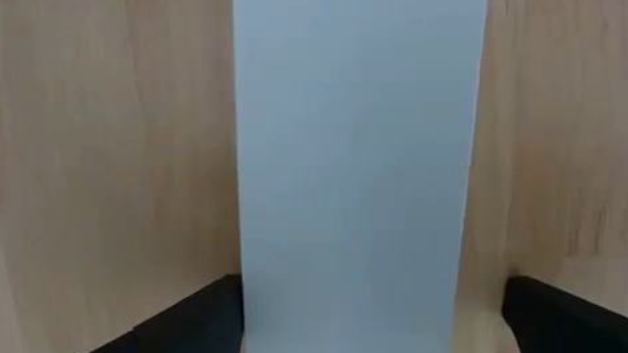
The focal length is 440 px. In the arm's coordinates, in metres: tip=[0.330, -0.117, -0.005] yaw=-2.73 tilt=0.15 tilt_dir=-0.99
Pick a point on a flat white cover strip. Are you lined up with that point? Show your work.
Flat white cover strip: at (357, 174)
Spot straight below the gripper: (373, 289)
Offset right in the image ≈ -0.005 m
Offset up in the image ≈ 0.032 m
Image right, in the arm's axes = (cos(yaw), sin(yaw)) = (cos(-2.73), sin(-2.73)) = (-0.916, -0.400)
Image up, in the arm's axes = (-sin(yaw), cos(yaw)) = (0.400, -0.916)
Move = offset right × image right + offset up × image up = -0.005 × (-0.916, -0.400) + 0.032 × (0.400, -0.916) = (0.017, -0.027) m
Goal = tip + move = (0.330, -0.117) + (0.017, -0.027) = (0.347, -0.144) m
Length of the move = √(0.017² + (-0.027)²) = 0.032 m
Lined up (within 0.02 m)? 0.032 ≥ 0.02, so no
